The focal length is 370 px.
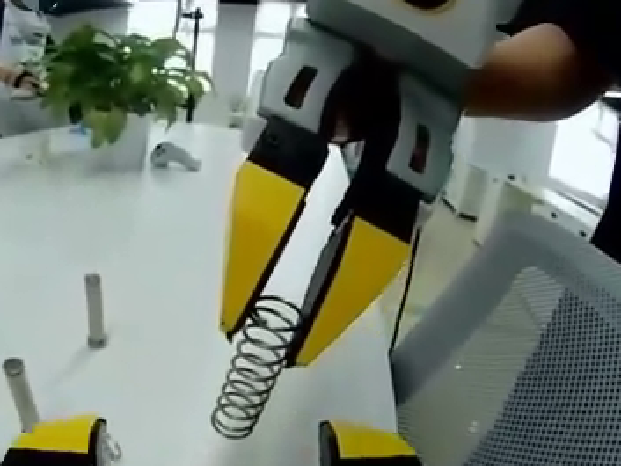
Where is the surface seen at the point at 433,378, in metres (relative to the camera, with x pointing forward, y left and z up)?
(0.286, -0.109, -0.118)

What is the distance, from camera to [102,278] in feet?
1.047

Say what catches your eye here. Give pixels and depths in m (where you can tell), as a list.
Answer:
- potted plant (115, 78): 0.622 m
- white mesh chair (563, 394)

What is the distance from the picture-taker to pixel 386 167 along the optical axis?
4.85 inches

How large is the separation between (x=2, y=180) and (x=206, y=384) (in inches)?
25.66

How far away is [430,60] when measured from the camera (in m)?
0.139

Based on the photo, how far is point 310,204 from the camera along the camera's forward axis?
2.316 ft

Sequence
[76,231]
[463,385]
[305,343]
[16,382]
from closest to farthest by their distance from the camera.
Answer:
1. [305,343]
2. [16,382]
3. [463,385]
4. [76,231]

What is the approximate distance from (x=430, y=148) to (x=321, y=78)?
0.048 meters

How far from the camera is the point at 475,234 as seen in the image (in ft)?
12.497

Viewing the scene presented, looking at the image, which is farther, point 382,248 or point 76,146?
point 76,146

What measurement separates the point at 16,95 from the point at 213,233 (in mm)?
1202

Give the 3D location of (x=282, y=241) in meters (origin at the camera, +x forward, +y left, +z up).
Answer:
(0.102, 0.008, -0.002)

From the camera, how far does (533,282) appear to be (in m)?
0.235

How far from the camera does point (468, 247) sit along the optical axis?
3587mm

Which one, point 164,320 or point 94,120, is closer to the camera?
point 164,320

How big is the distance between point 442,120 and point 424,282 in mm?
2574

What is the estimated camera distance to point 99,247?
1.243ft
